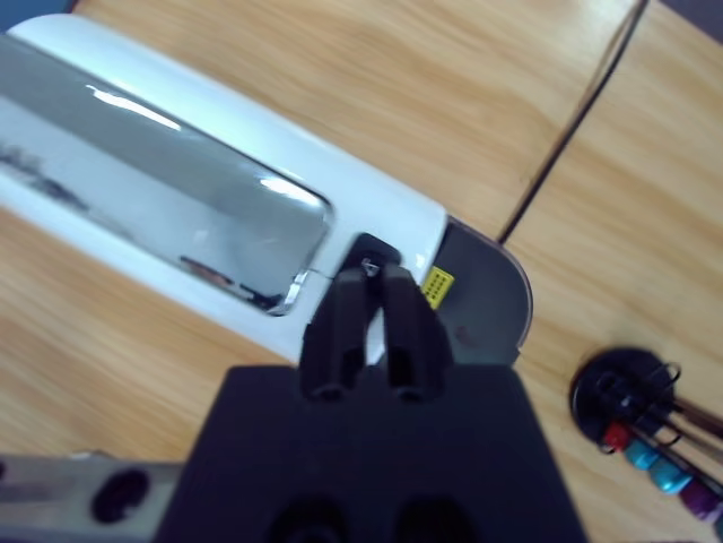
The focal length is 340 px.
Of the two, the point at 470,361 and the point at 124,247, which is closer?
the point at 124,247

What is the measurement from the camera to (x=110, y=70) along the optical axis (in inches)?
4.95

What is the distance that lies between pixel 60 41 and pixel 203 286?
113mm

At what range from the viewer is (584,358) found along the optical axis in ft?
1.159

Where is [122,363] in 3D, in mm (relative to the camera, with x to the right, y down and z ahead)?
(-268, 82, 360)

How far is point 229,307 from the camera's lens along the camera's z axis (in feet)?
0.442

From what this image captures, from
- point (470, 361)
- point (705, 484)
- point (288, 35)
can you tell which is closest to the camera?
point (470, 361)

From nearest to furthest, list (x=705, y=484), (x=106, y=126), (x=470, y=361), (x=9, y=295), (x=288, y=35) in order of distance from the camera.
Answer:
(x=106, y=126) → (x=470, y=361) → (x=705, y=484) → (x=288, y=35) → (x=9, y=295)

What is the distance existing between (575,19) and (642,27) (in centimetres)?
6.8

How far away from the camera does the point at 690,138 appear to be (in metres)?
0.326

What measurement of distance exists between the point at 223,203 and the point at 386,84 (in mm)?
272

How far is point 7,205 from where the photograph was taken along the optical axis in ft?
0.456

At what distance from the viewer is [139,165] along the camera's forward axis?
12.3cm

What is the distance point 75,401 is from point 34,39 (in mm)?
383

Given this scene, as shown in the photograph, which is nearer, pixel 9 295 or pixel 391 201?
pixel 391 201

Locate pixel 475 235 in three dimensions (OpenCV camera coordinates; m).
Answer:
(0.054, -0.027, 0.175)

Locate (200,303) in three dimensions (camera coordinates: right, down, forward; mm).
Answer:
(-70, 7, 138)

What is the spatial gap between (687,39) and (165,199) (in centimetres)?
48.6

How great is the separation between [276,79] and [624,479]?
1.845 ft

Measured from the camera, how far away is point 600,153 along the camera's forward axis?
330mm

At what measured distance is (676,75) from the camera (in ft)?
1.046

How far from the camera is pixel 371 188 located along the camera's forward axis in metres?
0.134

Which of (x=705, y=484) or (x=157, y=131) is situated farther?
(x=705, y=484)
